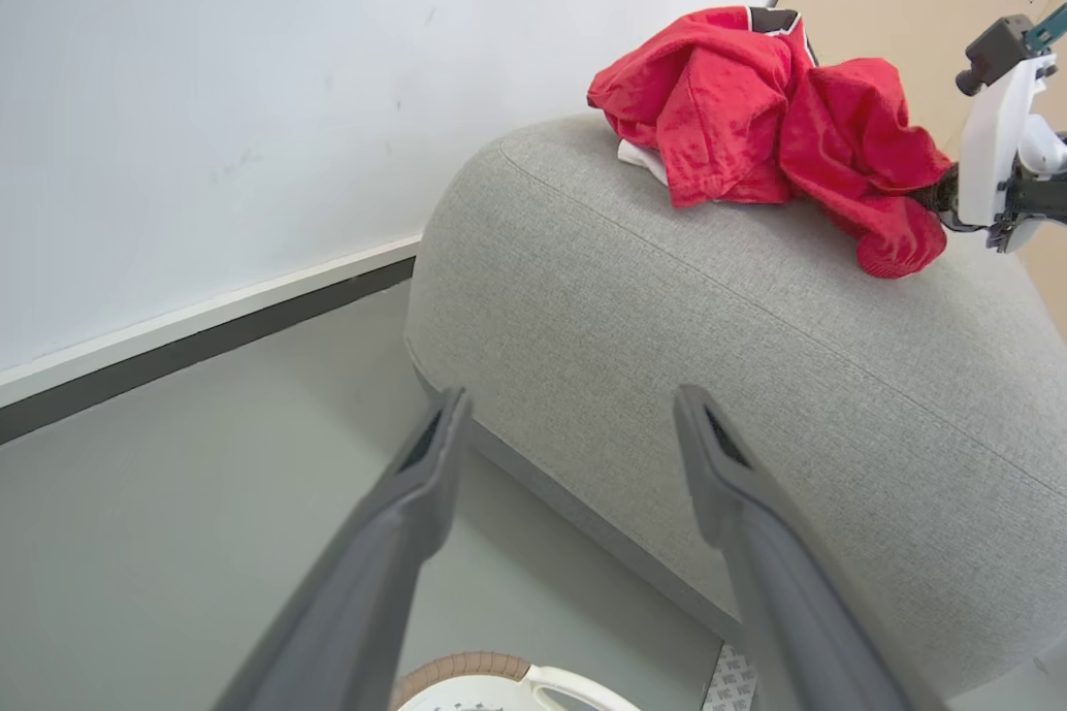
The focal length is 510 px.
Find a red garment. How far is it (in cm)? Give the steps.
Position in the image: (769, 126)
Edge pixels: (611, 66), (937, 179)
Size in pixels = √((937 - 611)² + (179 - 66)²) = 345 px
Physical size ≈ 23.1 cm
Distance from the camera = focal length · physical size / size in pixels = 510 · 23.1 / 345 = 34.1 cm
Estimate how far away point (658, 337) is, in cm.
33.6
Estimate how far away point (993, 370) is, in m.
0.31
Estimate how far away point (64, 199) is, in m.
0.35
